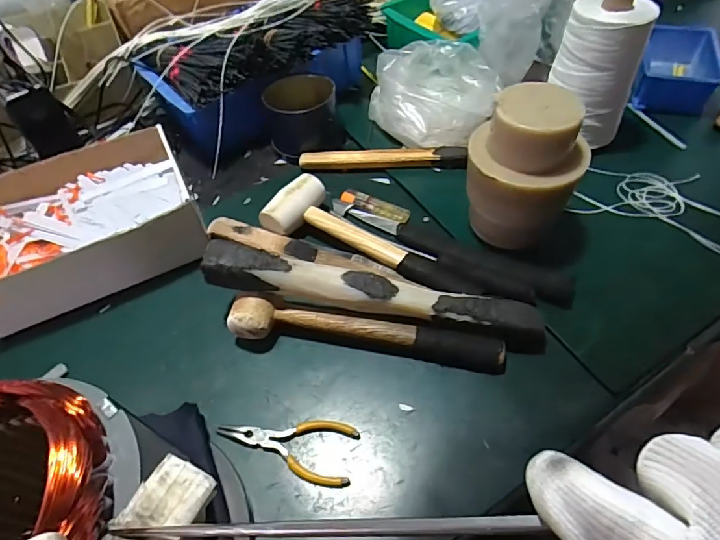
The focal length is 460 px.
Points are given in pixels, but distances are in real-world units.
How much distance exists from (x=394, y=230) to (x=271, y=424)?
0.257 m

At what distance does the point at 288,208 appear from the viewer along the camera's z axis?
1.725ft

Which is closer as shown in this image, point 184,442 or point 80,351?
point 184,442

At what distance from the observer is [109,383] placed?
447 mm

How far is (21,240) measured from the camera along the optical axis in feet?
1.732

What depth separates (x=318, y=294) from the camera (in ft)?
1.411

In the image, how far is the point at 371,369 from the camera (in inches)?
17.35

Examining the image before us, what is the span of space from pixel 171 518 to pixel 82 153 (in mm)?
503

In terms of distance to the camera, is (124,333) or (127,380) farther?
(124,333)

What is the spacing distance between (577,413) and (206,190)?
0.511 metres

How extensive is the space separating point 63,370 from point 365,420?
310mm

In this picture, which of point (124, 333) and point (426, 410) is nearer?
point (426, 410)

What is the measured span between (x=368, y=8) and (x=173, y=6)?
0.308m

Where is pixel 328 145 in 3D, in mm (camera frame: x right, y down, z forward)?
(-45, -176, 655)

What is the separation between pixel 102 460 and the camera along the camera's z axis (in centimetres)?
24.6

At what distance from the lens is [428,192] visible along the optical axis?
0.589 m

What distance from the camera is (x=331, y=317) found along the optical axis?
1.469 ft

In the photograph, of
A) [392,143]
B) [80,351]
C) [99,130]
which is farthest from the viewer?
[99,130]

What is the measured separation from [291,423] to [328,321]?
9.9cm

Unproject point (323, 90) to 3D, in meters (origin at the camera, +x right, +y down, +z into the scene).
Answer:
(-0.051, -0.253, 0.656)

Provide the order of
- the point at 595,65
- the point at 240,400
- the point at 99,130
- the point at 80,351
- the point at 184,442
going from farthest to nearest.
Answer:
the point at 99,130 > the point at 595,65 > the point at 80,351 > the point at 240,400 > the point at 184,442

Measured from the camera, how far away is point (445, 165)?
603mm

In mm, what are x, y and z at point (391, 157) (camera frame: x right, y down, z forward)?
(42, -146, 604)
